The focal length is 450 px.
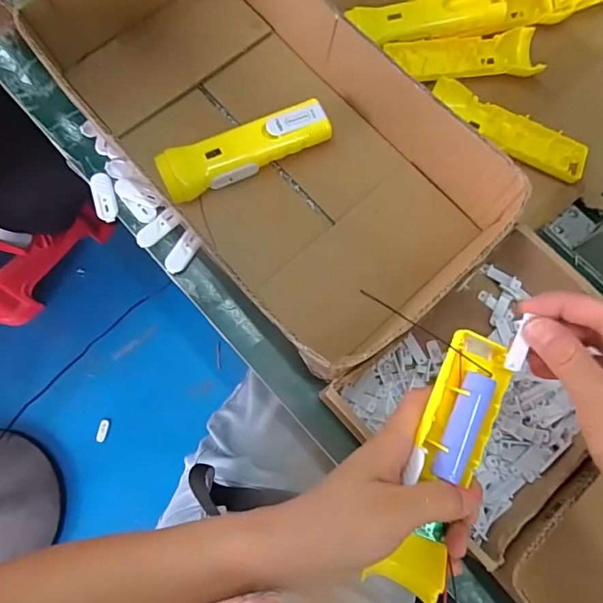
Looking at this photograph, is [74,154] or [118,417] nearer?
[74,154]

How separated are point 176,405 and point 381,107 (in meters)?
0.992

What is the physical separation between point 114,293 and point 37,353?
0.254 m

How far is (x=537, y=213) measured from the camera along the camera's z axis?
445mm

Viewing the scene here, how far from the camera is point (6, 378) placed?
3.945 feet

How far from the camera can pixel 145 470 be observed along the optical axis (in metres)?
1.161

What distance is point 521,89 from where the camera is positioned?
48.6cm

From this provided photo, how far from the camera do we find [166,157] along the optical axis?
40.3cm

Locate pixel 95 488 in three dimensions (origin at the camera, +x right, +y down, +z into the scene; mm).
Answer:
(-498, 452, 1098)

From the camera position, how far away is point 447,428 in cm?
27.8

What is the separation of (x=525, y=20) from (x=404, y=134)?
21.5 cm

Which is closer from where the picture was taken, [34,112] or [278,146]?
[278,146]

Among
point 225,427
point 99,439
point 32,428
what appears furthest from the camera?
point 99,439

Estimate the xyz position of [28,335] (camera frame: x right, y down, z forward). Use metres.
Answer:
(-0.720, 0.091, 1.195)

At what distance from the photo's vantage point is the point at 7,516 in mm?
1029

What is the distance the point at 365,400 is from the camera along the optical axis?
0.373 metres

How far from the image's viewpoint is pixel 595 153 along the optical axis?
1.537 feet

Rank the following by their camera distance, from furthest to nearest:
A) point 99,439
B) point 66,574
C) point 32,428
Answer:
point 99,439
point 32,428
point 66,574

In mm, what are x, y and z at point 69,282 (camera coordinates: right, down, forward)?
(-614, -50, 1199)

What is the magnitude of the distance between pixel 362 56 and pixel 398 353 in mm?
268

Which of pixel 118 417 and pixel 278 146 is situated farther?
pixel 118 417

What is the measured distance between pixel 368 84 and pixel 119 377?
0.963 meters

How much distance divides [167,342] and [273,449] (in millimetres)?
744
